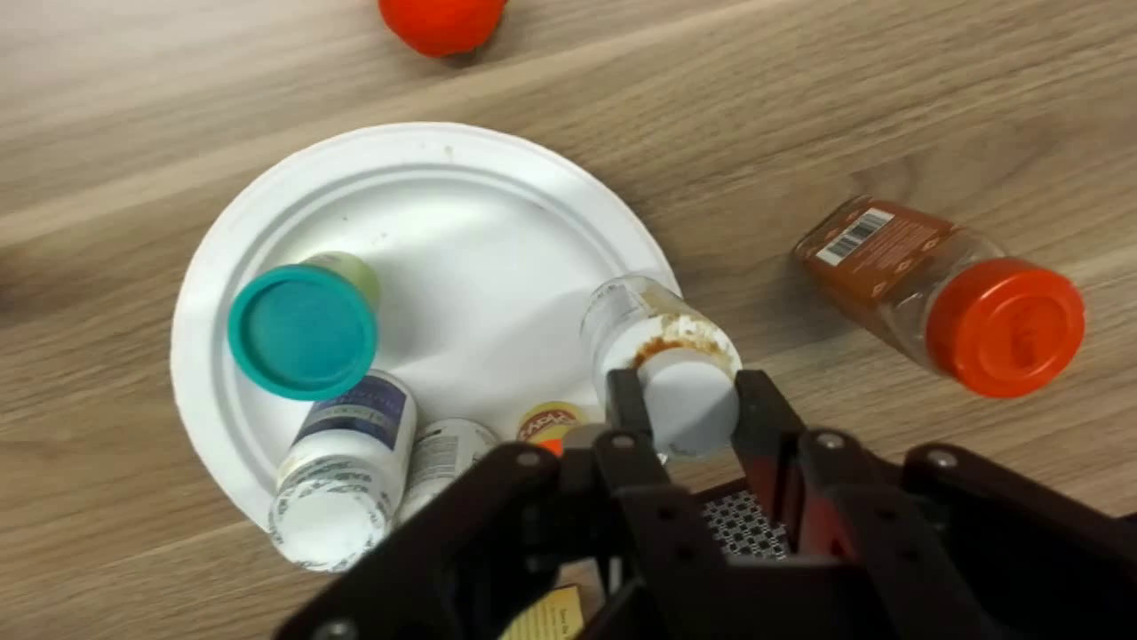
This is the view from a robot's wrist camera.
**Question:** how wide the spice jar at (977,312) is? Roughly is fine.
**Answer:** Best guess: 0.05 meters.

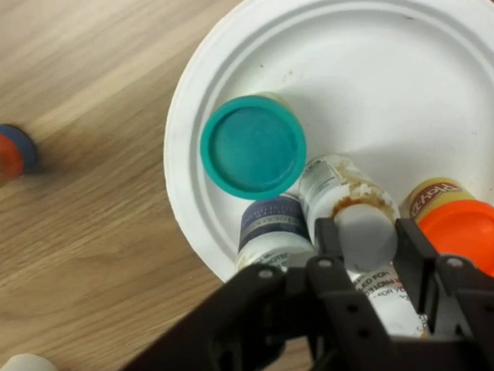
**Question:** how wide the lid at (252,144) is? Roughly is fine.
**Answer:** Best guess: 0.05 meters.

